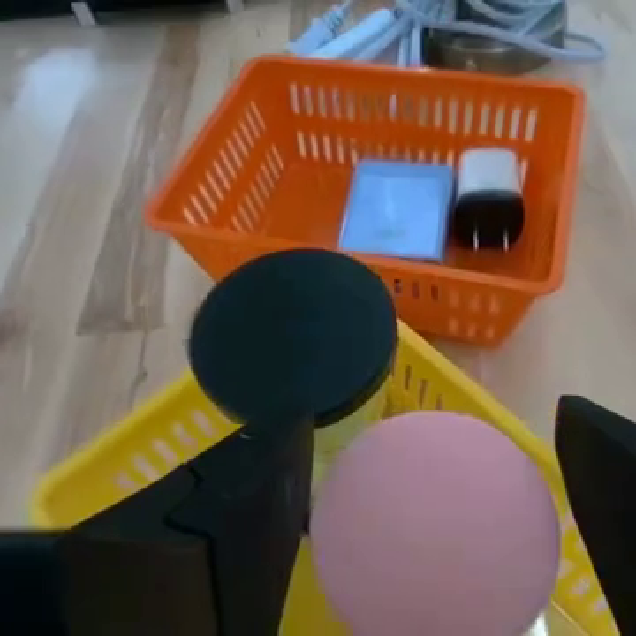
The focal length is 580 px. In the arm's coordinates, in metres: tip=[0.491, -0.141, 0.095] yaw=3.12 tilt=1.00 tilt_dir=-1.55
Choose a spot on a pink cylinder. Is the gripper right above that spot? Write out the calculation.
Pink cylinder: at (433, 506)
Spot straight below the gripper: (432, 562)
Error right in the image: about -0.002 m
Error up in the image: about -0.025 m (measured parallel to the ground, though from here the point appears above the landing spot)
Image right, in the arm's axes = (cos(yaw), sin(yaw)) = (cos(3.12), sin(3.12)) = (-1.000, 0.022)
Image up, in the arm's axes = (-sin(yaw), cos(yaw)) = (-0.022, -1.000)
Move = error right * image right + error up * image up = -0.002 * (-1.000, 0.022) + (-0.025) * (-0.022, -1.000) = (0.003, 0.025) m
New position = tip + move = (0.491, -0.141) + (0.003, 0.025) = (0.494, -0.116) m
Distance to move = sqrt(0.003^2 + 0.025^2) = 0.025 m
Lined up (within 0.02 m)? 0.025 >= 0.02, so no
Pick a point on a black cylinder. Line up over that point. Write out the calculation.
Black cylinder: at (295, 333)
Spot straight below the gripper: (432, 562)
Error right in the image: about -0.030 m
Error up in the image: about 0.022 m
Image right, in the arm's axes = (cos(yaw), sin(yaw)) = (cos(3.12), sin(3.12)) = (-1.000, 0.022)
Image up, in the arm's axes = (-sin(yaw), cos(yaw)) = (-0.022, -1.000)
Move = error right * image right + error up * image up = -0.030 * (-1.000, 0.022) + 0.022 * (-0.022, -1.000) = (0.030, -0.023) m
New position = tip + move = (0.491, -0.141) + (0.030, -0.023) = (0.521, -0.164) m
Distance to move = sqrt(0.030^2 + (-0.023)^2) = 0.038 m
Already lined up (within 0.02 m)? 0.038 >= 0.02, so no
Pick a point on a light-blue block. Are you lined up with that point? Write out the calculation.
Light-blue block: at (394, 209)
Spot straight below the gripper: (432, 562)
Error right in the image: about -0.011 m
Error up in the image: about 0.133 m
Image right, in the arm's axes = (cos(yaw), sin(yaw)) = (cos(3.12), sin(3.12)) = (-1.000, 0.022)
Image up, in the arm's axes = (-sin(yaw), cos(yaw)) = (-0.022, -1.000)
Move = error right * image right + error up * image up = -0.011 * (-1.000, 0.022) + 0.133 * (-0.022, -1.000) = (0.008, -0.133) m
New position = tip + move = (0.491, -0.141) + (0.008, -0.133) = (0.499, -0.274) m
Distance to move = sqrt(0.008^2 + (-0.133)^2) = 0.133 m
Lined up (within 0.02 m)? 0.133 >= 0.02, so no
